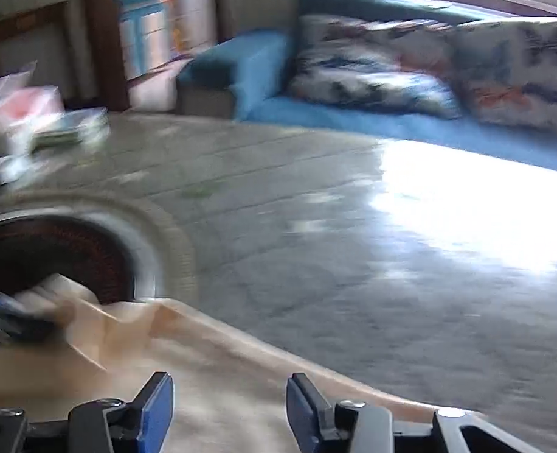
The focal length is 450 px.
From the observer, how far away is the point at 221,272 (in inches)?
11.02

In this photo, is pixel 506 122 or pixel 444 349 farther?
pixel 506 122

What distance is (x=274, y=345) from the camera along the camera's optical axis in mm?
229

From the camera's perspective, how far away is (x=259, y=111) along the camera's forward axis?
143.2 cm

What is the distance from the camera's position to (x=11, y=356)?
0.185 meters

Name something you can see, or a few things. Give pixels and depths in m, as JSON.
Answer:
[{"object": "beige garment", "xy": [229, 431], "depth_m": 0.179}, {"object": "grey table", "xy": [381, 242], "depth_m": 0.308}]

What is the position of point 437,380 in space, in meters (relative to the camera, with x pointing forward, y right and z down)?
(0.208, 0.082, 0.075)

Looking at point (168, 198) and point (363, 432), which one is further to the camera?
point (168, 198)

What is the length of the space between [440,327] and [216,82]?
1182 millimetres

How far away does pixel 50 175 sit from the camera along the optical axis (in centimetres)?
41.1

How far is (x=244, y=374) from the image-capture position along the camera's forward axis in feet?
0.682

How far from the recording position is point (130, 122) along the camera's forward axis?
520mm

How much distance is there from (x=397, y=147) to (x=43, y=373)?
0.375m

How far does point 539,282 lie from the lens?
0.272 metres

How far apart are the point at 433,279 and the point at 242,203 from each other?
0.516 feet

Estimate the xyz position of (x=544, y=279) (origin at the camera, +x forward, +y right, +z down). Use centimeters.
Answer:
(27.3, 18.6, 3.1)

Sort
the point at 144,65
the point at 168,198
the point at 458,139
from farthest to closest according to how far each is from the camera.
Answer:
the point at 144,65
the point at 458,139
the point at 168,198

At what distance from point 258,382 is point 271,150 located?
275 mm
